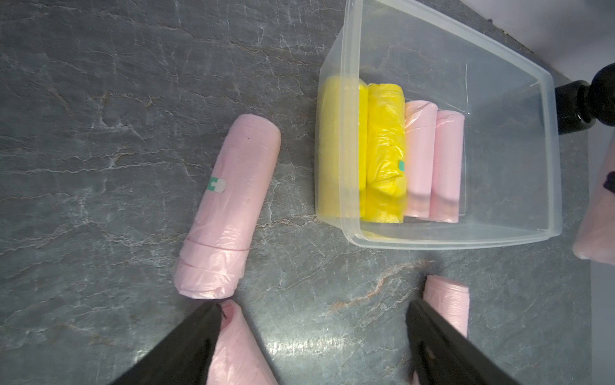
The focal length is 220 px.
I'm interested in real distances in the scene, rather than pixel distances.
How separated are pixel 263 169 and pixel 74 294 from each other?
0.563ft

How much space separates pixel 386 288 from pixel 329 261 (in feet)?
0.299

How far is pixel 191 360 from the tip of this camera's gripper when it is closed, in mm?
46

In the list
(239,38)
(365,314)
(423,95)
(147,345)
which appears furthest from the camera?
(423,95)

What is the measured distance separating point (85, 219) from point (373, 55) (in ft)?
1.139

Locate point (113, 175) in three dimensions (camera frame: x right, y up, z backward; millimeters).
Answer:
(-163, 11, -180)

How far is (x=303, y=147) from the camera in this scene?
0.245 meters

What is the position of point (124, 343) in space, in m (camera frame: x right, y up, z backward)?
(-0.153, -0.119, -0.178)

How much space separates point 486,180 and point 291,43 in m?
0.374

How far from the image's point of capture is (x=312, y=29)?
0.258 metres

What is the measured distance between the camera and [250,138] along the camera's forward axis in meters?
0.178

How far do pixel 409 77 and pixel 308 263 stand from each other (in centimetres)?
28.0

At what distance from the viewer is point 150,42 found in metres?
0.195

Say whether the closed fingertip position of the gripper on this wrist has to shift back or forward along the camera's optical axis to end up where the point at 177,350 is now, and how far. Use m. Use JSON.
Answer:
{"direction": "back", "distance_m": 0.028}

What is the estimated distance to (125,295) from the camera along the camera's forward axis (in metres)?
0.179

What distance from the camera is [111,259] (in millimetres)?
177

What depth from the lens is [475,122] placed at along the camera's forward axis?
0.365 metres

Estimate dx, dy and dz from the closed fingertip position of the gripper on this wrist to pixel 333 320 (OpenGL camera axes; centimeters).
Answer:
(2.8, -8.9, -15.2)

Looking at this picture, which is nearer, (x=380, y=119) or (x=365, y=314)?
(x=380, y=119)

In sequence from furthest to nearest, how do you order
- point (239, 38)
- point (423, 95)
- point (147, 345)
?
1. point (423, 95)
2. point (239, 38)
3. point (147, 345)

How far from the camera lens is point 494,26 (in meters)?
0.407

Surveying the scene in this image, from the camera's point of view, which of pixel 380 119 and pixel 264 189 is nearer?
pixel 264 189

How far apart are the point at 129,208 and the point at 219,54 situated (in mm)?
160

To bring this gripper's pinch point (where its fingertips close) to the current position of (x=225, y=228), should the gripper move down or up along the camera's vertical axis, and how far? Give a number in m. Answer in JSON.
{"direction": "up", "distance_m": 0.023}

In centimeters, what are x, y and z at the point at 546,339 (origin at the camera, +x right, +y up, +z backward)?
(45.1, -26.7, -40.9)

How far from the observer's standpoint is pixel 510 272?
1.241 ft

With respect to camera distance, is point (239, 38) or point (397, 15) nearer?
point (397, 15)
